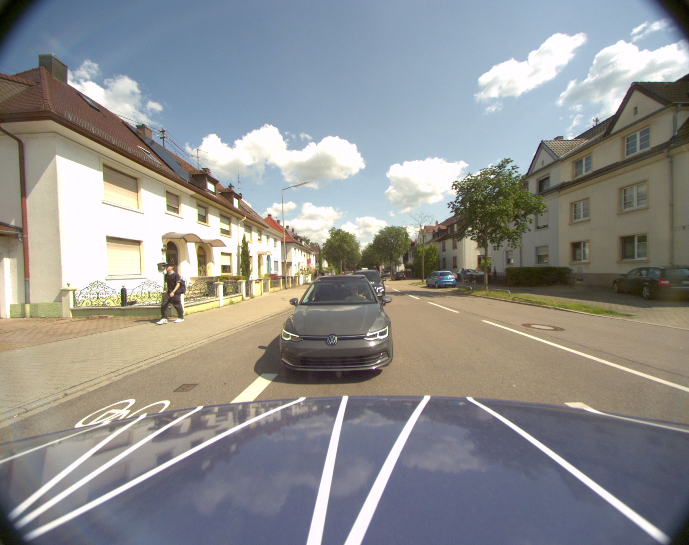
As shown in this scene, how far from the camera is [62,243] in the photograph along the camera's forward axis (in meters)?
7.95

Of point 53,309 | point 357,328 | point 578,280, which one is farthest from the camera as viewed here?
point 578,280

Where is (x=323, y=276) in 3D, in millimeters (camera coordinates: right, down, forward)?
(-4375, 289, 47441)

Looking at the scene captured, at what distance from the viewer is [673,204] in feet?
40.4

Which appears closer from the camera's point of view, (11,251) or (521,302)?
(11,251)

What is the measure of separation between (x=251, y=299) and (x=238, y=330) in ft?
21.0

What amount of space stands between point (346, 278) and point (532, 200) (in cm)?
3299

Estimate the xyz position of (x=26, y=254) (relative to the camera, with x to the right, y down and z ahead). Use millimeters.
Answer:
(-10367, -673, 7846)

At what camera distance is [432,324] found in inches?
286

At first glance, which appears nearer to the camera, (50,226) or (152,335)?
(152,335)

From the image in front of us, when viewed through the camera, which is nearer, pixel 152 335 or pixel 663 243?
pixel 152 335

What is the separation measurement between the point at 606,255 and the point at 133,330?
24603 millimetres

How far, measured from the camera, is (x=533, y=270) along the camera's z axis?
18214mm

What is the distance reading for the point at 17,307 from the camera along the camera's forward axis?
7966 mm

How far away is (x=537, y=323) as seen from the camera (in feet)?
23.9

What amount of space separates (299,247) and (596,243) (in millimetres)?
38219

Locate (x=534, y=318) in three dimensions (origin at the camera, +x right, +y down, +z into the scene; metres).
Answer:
(6.31, 1.45, 8.11)

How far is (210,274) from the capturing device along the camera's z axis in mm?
16317

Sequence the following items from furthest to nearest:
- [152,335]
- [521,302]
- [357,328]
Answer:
[521,302], [152,335], [357,328]

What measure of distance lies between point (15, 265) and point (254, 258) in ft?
52.2

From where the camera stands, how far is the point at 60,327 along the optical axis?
7.15m

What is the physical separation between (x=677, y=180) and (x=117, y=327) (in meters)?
24.7

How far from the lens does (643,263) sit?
1362cm
